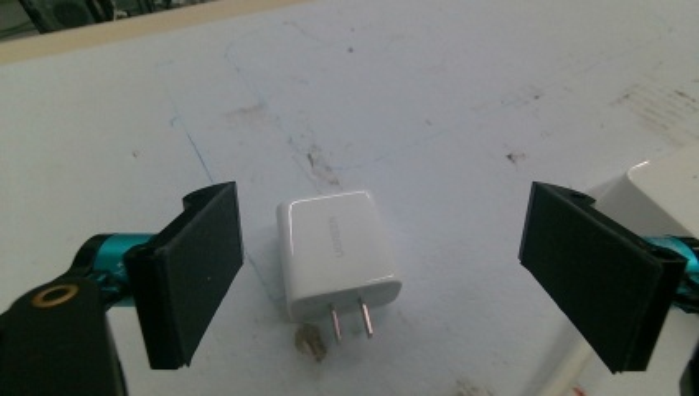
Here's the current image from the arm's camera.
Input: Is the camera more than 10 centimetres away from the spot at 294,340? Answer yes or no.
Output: yes
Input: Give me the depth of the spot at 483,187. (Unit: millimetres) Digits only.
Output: 212
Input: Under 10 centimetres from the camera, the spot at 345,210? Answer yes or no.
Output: no
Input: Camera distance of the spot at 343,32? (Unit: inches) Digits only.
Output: 12.3
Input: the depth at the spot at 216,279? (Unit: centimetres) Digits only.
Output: 8.8
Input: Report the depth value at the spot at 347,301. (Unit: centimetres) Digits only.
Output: 14.7
